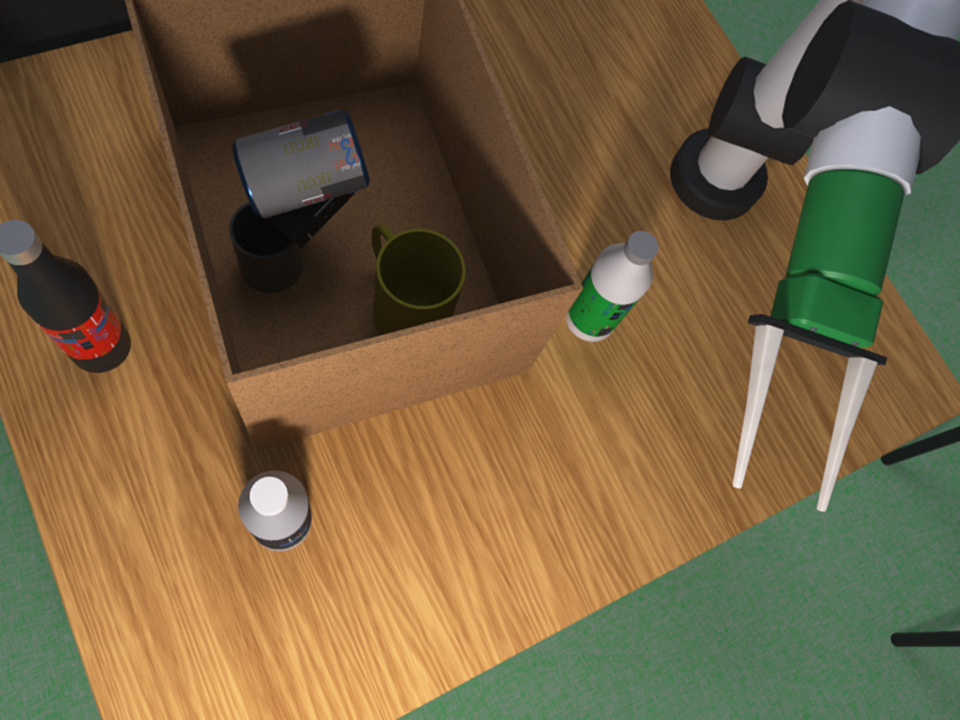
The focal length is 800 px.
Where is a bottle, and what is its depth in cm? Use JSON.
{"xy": [613, 287], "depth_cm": 79.1}
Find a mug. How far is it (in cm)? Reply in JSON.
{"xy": [414, 278], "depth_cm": 89.0}
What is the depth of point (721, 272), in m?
0.968
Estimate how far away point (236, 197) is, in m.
0.898
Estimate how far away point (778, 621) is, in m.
1.607
